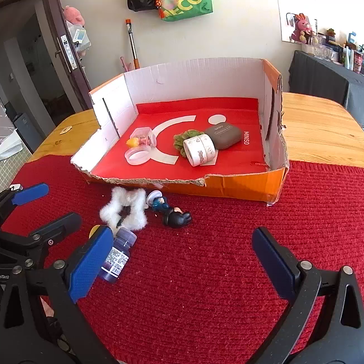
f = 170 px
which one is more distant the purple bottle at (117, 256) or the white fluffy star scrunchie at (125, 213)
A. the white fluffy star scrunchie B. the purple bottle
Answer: A.
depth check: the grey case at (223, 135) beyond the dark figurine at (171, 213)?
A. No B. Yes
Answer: B.
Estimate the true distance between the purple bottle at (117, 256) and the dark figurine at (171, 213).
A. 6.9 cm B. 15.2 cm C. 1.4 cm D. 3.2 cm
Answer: A.
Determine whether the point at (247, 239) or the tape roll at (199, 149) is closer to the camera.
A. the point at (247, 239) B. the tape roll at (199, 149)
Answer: A.
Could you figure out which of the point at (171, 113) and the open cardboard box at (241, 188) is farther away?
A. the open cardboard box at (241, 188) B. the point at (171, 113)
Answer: B.
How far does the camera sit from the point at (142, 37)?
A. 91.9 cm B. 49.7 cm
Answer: A.
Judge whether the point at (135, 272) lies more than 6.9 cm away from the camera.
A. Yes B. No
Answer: A.
